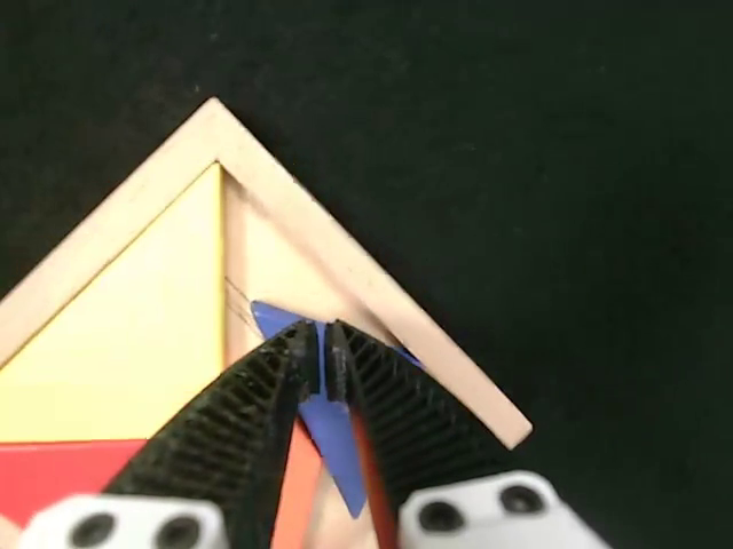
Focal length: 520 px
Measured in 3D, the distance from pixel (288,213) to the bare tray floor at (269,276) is 0.018 m.
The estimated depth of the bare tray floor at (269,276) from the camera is 0.136 m.
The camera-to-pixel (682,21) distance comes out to 0.139 m.
